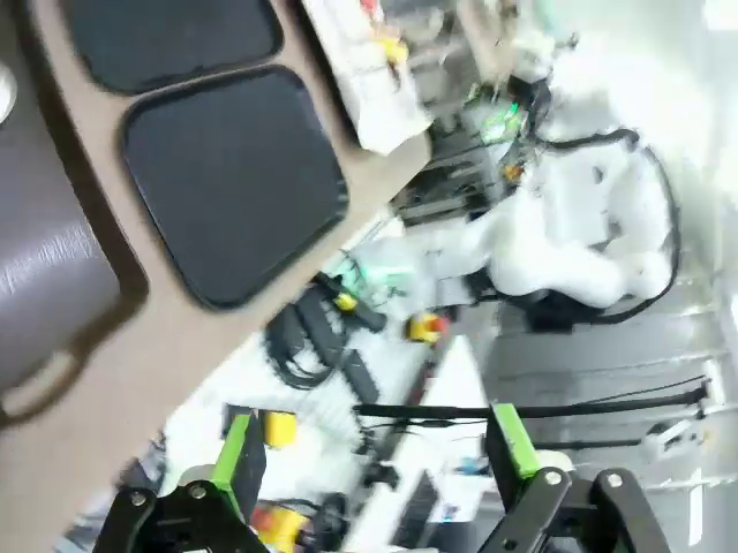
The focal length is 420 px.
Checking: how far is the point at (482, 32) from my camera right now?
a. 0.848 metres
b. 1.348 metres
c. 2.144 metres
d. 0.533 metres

c

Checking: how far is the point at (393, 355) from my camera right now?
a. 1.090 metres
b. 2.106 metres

a

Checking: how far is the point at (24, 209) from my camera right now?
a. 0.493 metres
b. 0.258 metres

b

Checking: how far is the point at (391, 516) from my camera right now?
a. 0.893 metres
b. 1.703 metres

a

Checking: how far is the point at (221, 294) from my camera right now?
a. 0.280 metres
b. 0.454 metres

b

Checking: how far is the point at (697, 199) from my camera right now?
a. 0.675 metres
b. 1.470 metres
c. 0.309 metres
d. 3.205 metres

d

